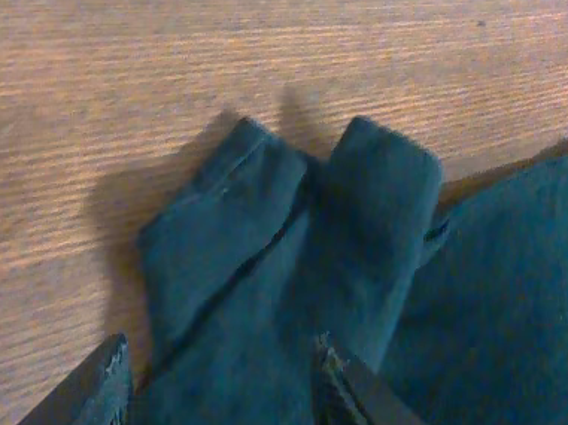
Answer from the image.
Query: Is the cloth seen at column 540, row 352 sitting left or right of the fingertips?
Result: Hmm, right.
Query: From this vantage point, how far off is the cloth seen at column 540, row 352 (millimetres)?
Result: Somewhere near 205mm.
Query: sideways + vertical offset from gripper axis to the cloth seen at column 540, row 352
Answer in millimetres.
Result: Move the gripper 135mm to the right and 81mm down.
